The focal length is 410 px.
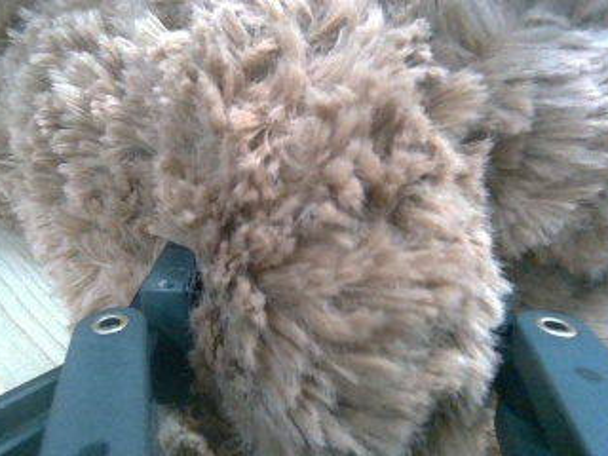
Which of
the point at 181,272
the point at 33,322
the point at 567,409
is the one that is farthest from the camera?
the point at 33,322

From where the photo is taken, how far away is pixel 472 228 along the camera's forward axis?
0.231 feet

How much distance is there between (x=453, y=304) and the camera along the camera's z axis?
0.067 meters

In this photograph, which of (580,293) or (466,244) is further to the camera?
(580,293)

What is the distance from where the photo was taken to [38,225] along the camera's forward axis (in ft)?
0.326

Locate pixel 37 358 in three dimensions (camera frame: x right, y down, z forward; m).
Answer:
(-0.089, 0.043, 0.130)

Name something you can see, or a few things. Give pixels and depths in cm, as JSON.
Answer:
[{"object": "brown plush", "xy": [325, 179], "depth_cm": 6.8}]

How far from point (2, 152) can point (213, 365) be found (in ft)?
0.273

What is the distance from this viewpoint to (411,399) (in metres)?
0.067

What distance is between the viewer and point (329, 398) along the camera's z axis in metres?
0.067

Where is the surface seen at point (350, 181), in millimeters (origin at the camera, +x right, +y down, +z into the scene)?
(7, -8, 68)

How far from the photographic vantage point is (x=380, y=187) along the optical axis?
0.069m

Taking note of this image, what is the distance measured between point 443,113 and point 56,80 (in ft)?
0.274

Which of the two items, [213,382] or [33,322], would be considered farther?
[33,322]

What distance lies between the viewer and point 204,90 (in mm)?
71

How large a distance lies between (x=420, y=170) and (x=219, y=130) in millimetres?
34

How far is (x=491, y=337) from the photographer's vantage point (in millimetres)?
70

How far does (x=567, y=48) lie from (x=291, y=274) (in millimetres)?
63
